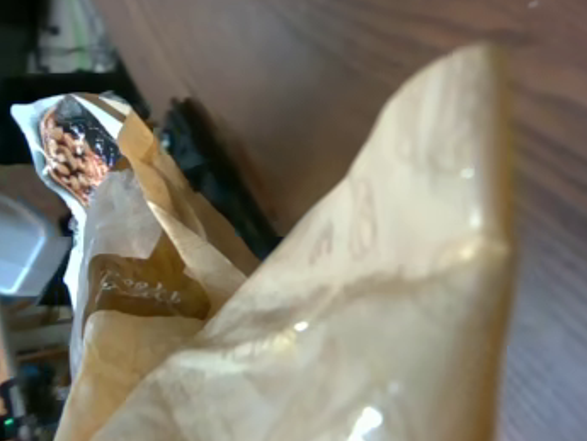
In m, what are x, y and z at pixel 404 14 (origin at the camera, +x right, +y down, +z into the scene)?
(0.060, -0.114, 0.311)

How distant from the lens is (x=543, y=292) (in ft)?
0.859

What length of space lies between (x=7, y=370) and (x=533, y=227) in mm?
1493

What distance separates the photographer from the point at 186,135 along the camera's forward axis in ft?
1.571

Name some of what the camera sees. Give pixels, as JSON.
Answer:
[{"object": "glossy tan snack bag", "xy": [337, 336]}]

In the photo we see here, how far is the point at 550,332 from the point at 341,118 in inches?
6.70

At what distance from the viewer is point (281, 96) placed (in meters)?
0.399

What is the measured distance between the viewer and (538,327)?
265 millimetres

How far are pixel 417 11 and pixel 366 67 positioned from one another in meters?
0.044

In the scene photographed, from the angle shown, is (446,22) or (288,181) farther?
(288,181)

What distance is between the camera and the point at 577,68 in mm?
244

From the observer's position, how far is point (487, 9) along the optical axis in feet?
0.896

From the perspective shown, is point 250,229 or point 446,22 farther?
point 250,229

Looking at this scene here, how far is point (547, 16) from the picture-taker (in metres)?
0.253

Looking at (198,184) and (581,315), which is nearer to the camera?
(581,315)

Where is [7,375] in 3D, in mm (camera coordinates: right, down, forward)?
(-765, 416, 1400)

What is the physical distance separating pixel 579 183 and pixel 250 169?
0.800 ft

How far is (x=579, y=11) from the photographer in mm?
242
